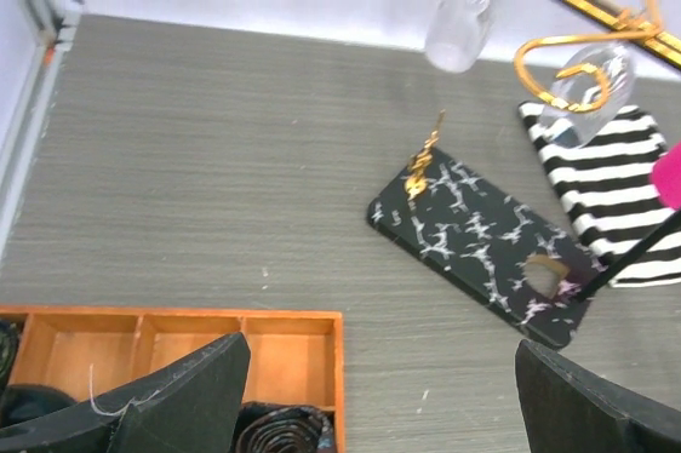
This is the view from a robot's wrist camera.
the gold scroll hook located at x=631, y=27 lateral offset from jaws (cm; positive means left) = -15.8
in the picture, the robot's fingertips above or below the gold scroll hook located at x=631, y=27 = below
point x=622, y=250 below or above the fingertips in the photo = above
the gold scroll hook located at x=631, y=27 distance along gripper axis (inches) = 9.6
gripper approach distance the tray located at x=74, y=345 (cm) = 14.8
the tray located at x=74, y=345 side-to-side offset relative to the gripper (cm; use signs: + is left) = 27.8
